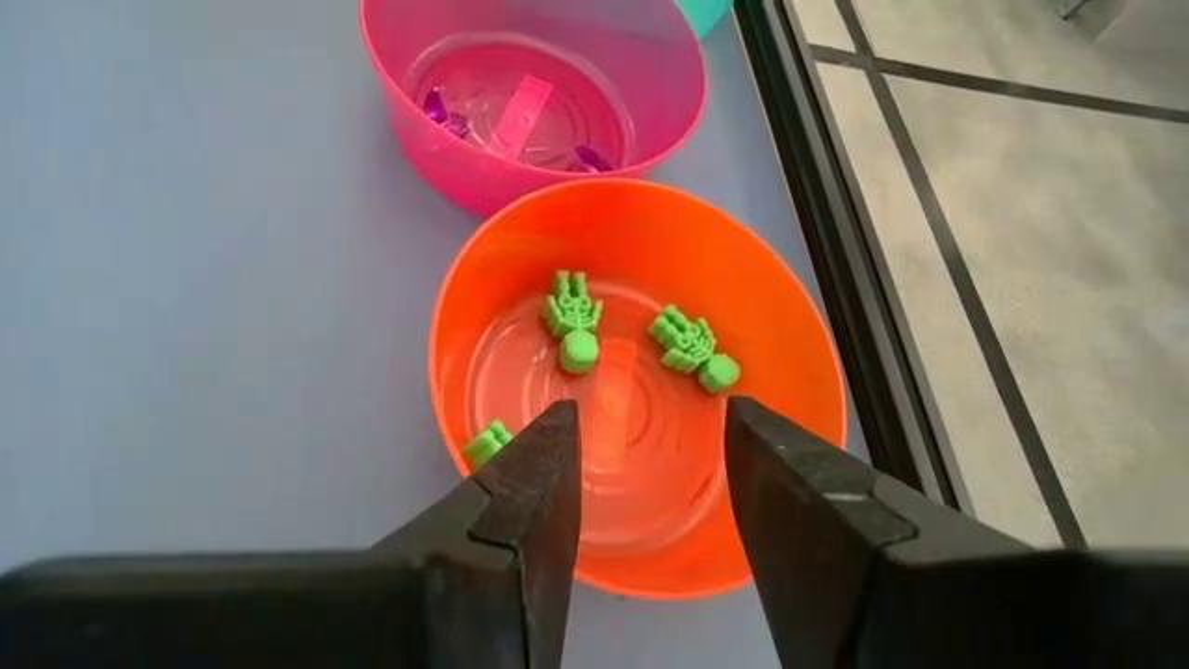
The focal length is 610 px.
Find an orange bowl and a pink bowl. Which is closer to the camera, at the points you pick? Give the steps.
Orange bowl: pixel (662, 251), depth ~ 20.5 cm
Pink bowl: pixel (547, 90), depth ~ 24.8 cm
Comparison: 20.5 < 24.8
Answer: orange bowl
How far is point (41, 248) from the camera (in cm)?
16.9
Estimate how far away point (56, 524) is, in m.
0.145
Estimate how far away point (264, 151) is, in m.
0.202
